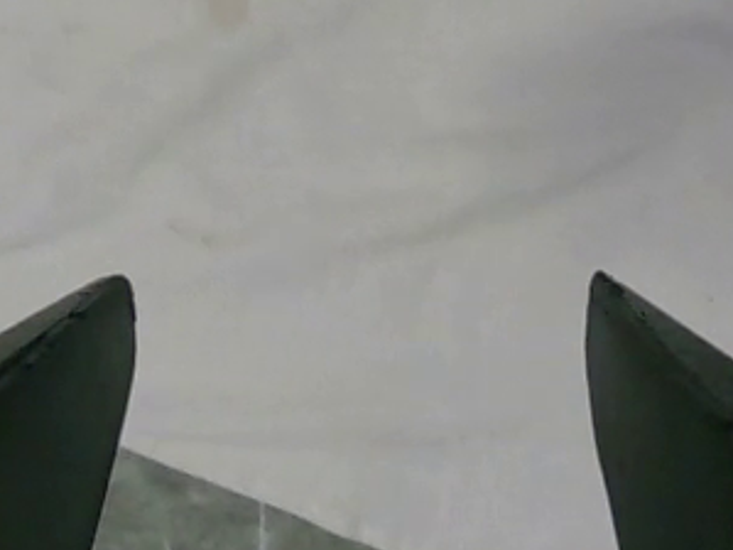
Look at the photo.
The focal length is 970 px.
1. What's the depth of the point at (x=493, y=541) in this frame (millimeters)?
299 millimeters
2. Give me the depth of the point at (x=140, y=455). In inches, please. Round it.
13 inches
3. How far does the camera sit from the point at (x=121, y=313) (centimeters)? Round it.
14 centimeters
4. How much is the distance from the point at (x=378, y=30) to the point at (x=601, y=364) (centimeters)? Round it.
11 centimeters
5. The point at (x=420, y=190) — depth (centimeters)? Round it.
24 centimeters
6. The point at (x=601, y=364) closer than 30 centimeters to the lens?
Yep
